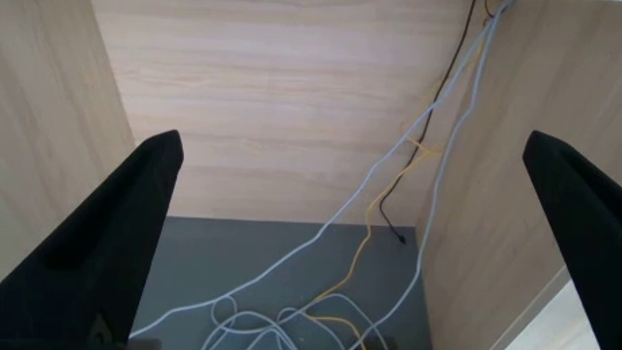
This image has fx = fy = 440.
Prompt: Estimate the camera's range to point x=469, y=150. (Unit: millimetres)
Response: 994 mm

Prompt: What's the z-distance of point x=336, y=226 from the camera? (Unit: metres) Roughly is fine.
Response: 1.41 m

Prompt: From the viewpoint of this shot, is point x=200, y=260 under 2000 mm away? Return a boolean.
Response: true

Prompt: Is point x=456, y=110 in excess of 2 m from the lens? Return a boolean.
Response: false

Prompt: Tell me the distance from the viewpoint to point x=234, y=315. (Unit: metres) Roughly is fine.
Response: 1.24 m

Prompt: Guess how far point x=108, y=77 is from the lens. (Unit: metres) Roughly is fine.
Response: 1.01 m

